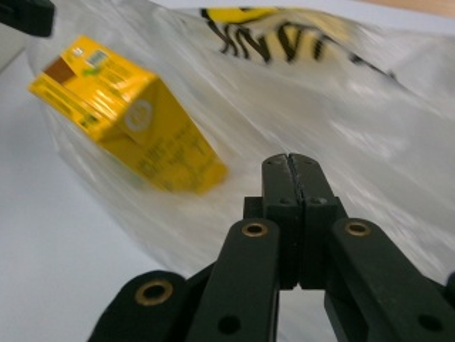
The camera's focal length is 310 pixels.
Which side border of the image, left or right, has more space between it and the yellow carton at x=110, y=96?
right
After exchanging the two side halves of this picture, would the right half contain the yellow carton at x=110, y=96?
yes
